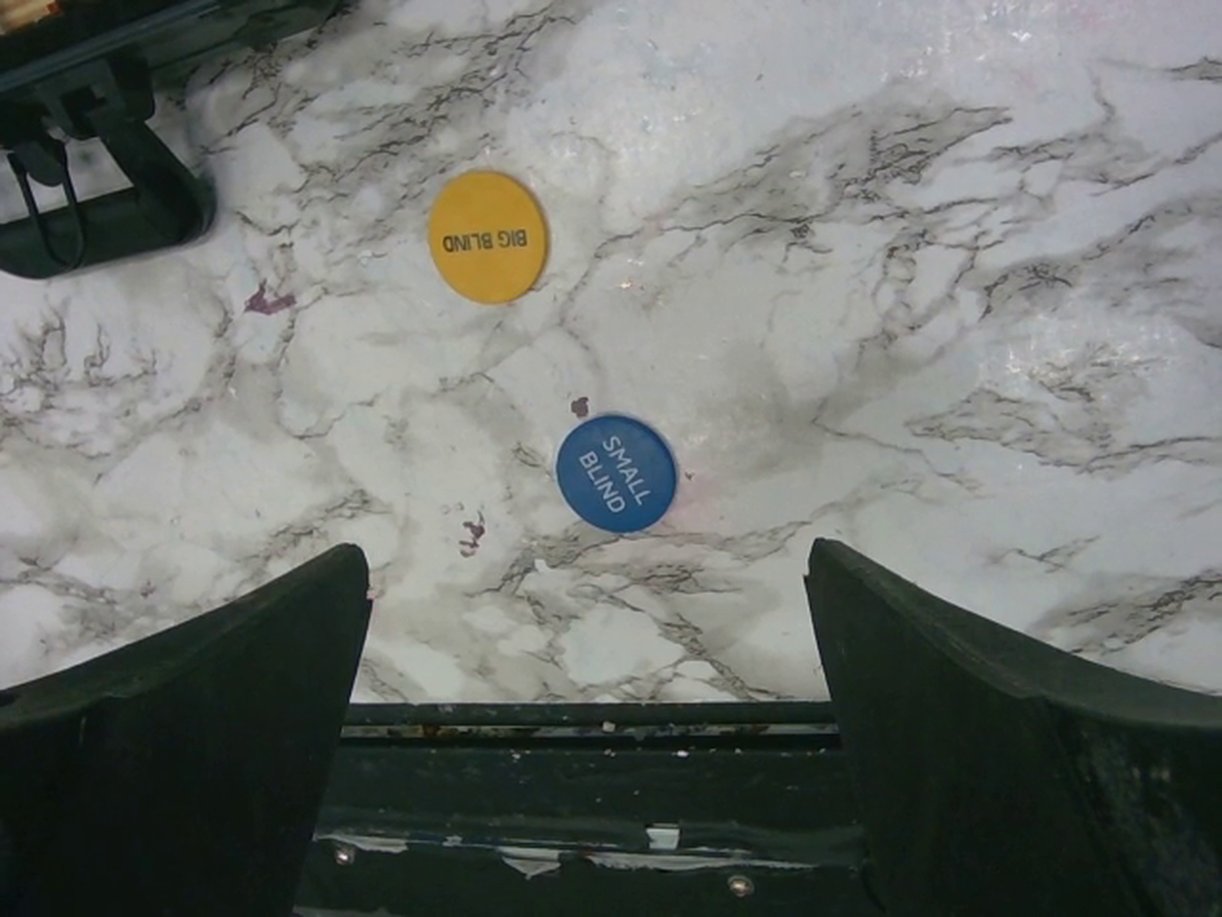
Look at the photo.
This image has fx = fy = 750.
In this picture, how far from the camera is the blue disc at <617, 472> (metres)? Answer: 0.297 meters
How much distance separates the camera from the yellow disc at <485, 224> (metres)? Answer: 0.276 meters
Estimate the blue disc at <617, 472>'s real width, not how big it looks in the image. I need it in metres. Answer: 0.049 meters
need distance the yellow disc at <485, 224> to the blue disc at <617, 472>
I need it in metres. Answer: 0.106 meters
